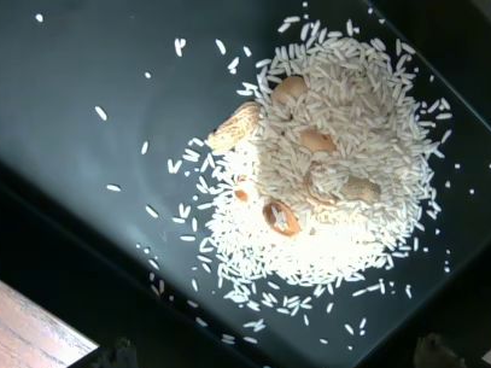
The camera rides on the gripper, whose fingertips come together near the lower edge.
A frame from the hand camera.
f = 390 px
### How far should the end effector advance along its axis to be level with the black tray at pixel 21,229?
0.083 m

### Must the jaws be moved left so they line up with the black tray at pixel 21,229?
Yes

